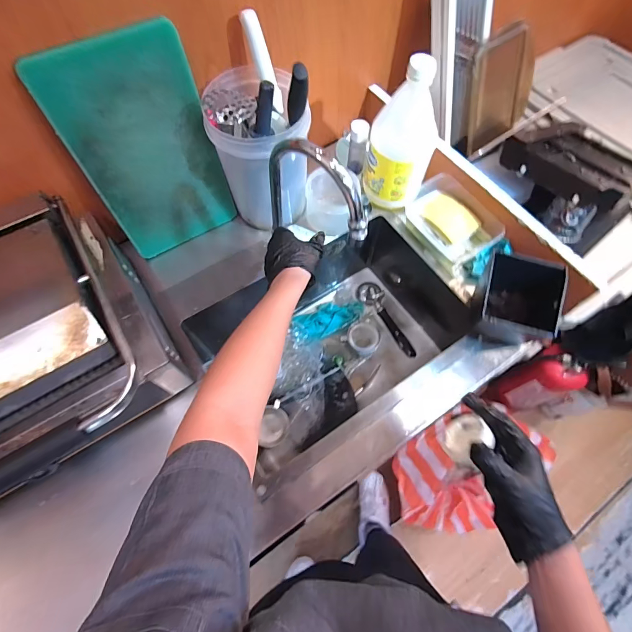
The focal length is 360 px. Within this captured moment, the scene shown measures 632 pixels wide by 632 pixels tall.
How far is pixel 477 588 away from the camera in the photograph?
1068 mm

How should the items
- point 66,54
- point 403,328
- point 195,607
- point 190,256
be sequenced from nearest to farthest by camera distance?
1. point 195,607
2. point 66,54
3. point 190,256
4. point 403,328

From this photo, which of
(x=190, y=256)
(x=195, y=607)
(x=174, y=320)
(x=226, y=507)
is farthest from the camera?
(x=190, y=256)

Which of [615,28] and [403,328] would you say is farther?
[615,28]

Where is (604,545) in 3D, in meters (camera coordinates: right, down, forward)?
(0.915, 0.725, 1.134)

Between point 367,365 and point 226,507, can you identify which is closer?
point 226,507

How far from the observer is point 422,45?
0.703 meters

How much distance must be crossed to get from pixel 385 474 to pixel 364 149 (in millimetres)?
973

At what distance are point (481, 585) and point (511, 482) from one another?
3.266 feet

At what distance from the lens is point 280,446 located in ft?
2.316

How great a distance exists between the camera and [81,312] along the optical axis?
44.0cm

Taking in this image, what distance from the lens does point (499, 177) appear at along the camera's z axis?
0.756 metres

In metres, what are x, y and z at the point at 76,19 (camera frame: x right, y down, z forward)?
(-0.281, -0.348, 0.426)

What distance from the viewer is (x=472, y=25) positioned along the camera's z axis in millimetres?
664

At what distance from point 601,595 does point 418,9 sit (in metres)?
1.608

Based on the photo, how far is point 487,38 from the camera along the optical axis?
696 millimetres

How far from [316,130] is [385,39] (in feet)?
0.673

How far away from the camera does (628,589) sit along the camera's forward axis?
1079mm

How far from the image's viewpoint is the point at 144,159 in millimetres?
564

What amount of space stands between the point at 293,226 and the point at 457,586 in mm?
1152

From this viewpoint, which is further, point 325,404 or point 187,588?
point 325,404

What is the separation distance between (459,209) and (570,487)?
110.4 cm

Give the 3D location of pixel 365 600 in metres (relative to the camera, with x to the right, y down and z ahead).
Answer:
(0.036, 0.207, 0.264)
